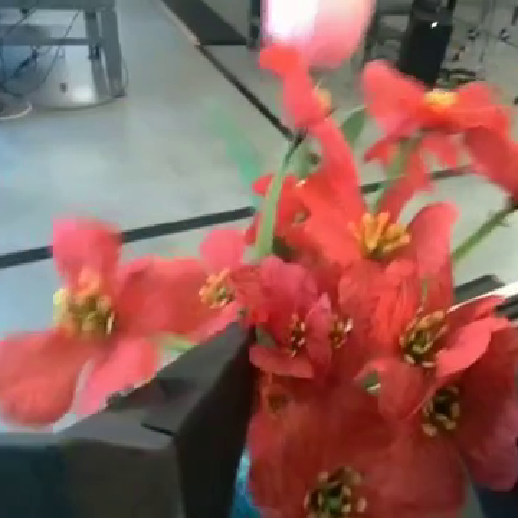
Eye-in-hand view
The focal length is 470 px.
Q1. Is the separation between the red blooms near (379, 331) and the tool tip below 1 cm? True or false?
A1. False.

